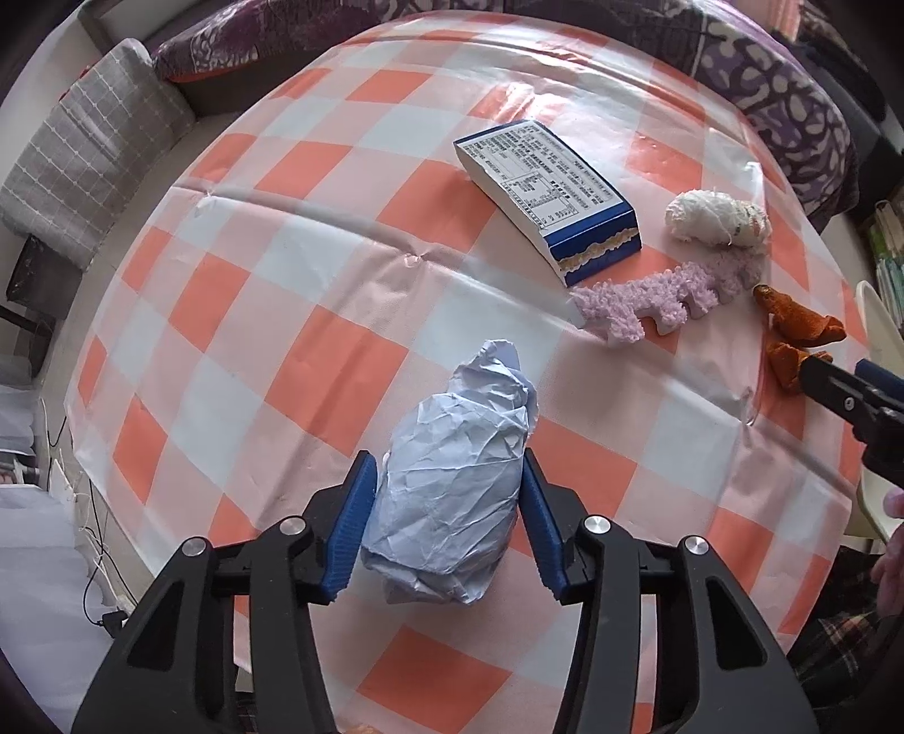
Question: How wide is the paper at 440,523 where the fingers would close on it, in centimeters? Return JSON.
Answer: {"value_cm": 4.2}

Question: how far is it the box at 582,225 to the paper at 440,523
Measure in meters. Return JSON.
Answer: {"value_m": 0.139}

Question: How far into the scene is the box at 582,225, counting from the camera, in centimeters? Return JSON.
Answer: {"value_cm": 14.3}

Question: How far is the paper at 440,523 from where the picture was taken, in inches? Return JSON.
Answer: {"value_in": 3.6}

